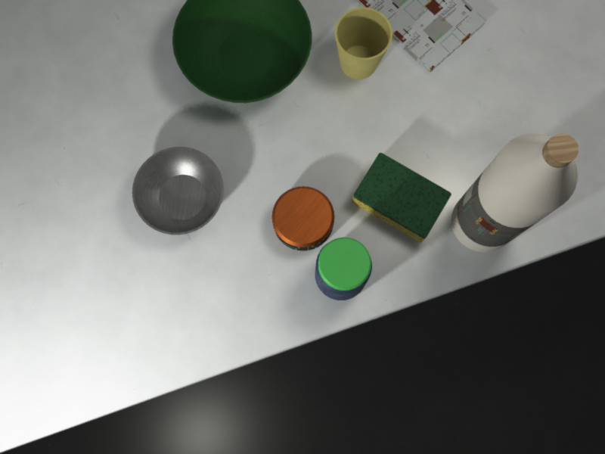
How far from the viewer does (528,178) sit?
0.715 m

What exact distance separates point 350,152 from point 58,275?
44.2 cm

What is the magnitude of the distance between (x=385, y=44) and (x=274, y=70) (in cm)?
16.5

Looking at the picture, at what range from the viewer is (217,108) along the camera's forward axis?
3.332 feet

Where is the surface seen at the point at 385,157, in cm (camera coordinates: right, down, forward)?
(11.4, -9.6, 96.2)

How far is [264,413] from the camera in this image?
1510 millimetres

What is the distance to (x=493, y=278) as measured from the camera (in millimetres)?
1574

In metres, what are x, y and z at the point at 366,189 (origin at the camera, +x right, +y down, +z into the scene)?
(0.087, -0.051, 0.952)

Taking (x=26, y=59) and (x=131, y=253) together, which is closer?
(x=131, y=253)

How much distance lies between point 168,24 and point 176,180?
0.803 feet

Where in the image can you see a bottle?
(516,191)

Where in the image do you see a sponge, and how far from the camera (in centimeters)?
(401,197), 95.0 centimeters

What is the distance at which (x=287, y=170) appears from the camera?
995mm

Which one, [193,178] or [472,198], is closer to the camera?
[472,198]

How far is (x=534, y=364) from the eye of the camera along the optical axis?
60.33 inches

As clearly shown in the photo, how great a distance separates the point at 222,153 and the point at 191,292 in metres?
0.202

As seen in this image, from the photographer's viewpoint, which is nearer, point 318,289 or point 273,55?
point 318,289

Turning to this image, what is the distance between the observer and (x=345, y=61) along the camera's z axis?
3.190 ft

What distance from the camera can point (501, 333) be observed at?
1547 mm
